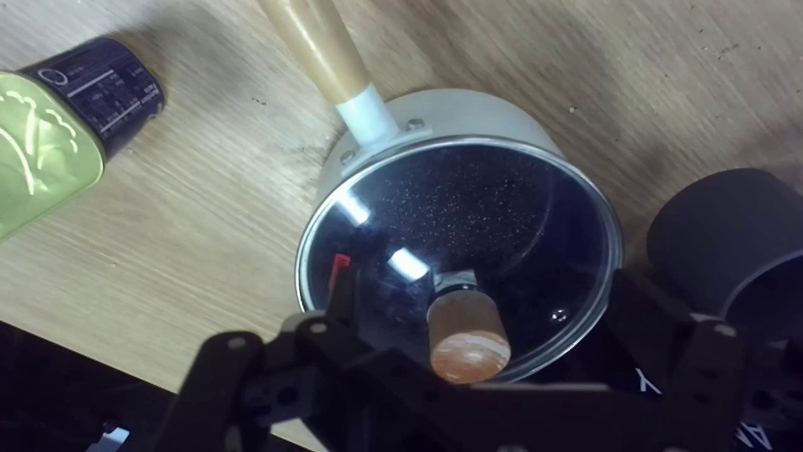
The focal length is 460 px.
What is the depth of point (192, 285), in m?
0.345
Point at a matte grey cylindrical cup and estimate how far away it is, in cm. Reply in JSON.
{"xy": [715, 232], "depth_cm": 27.8}
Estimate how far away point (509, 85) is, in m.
0.266
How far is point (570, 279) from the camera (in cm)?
25.4
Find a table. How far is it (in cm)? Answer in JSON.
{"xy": [188, 252], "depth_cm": 32.8}
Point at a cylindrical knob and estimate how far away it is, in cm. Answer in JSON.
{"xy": [465, 323], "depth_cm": 21.3}
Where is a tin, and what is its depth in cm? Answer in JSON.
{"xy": [75, 126], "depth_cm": 18.9}
